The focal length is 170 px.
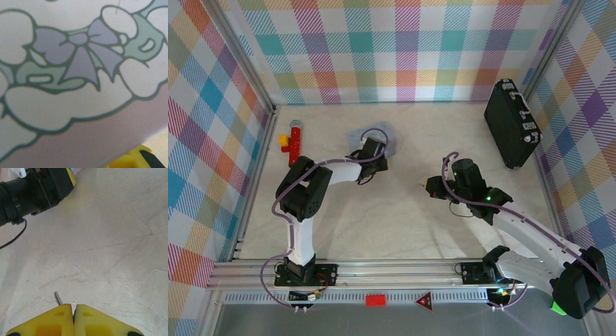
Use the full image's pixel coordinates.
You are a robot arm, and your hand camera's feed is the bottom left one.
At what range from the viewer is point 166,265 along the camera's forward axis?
218 millimetres

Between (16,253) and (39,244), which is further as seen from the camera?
(16,253)

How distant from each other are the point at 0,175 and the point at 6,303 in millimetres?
406

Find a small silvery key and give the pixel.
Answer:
(58, 297)

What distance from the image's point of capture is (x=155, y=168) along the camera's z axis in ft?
0.802

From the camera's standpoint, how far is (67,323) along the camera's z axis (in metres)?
0.070

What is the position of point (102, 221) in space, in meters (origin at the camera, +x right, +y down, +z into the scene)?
(0.029, -0.049, 0.282)

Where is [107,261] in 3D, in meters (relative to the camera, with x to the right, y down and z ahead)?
(0.035, 0.014, 0.266)

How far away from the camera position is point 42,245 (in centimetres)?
36.1

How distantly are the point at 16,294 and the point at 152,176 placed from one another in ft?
1.157

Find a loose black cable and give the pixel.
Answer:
(9, 243)

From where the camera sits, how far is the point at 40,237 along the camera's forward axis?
368 mm

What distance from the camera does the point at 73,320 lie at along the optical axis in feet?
0.239

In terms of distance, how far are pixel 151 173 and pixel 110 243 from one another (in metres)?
0.114

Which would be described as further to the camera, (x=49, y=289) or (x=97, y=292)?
(x=49, y=289)

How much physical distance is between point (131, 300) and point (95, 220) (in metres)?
0.136

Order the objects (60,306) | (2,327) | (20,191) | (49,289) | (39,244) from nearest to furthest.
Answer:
(60,306) < (20,191) < (49,289) < (39,244) < (2,327)

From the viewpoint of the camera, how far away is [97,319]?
0.245 feet

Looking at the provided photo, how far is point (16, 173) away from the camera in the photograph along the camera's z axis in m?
0.253
